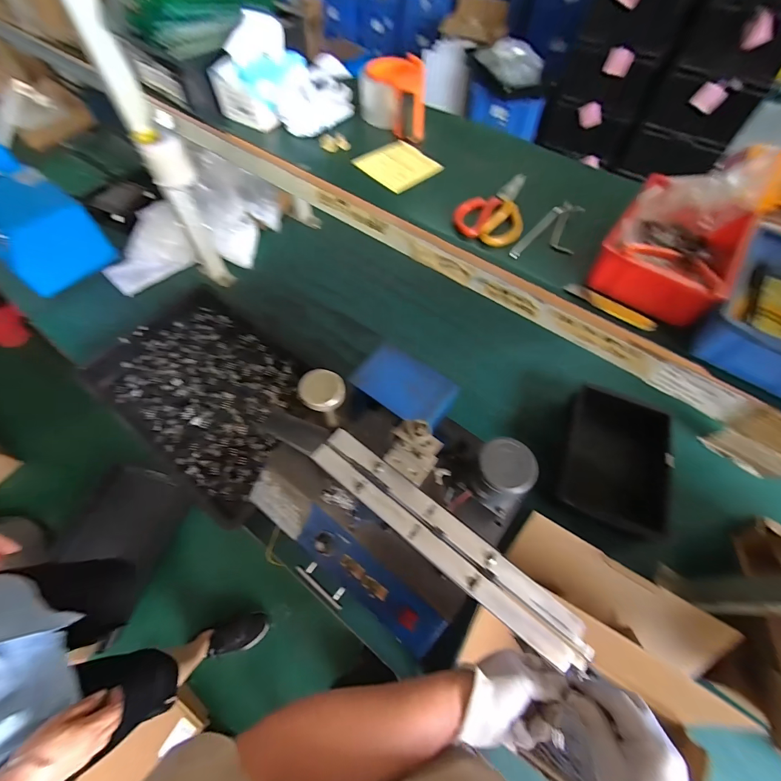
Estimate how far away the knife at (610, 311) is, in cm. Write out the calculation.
Edges: (565, 285), (656, 329)
Actual size parallel to the image plane ≈ 12.1 cm
Size in pixels = sqrt((656 - 565)^2 + (329 - 285)^2) = 101 px
Focal length ≈ 360 px
Distance from the camera = focal length * actual size / size in pixels = 360 * 12.1 / 101 = 43.1 cm
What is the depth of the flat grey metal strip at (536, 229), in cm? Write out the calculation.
Edges: (560, 207), (510, 257)
Actual size parallel to the image plane ≈ 9.9 cm
Size in pixels = sqrt((560 - 510)^2 + (257 - 207)^2) = 71 px
Distance from the camera = focal length * actual size / size in pixels = 360 * 9.9 / 71 = 50.2 cm
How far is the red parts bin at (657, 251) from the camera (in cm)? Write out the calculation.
Edges: (672, 178), (619, 306)
Actual size parallel to the image plane ≈ 16.8 cm
Size in pixels = sqrt((672 - 619)^2 + (306 - 178)^2) = 139 px
Distance from the camera = focal length * actual size / size in pixels = 360 * 16.8 / 139 = 43.5 cm
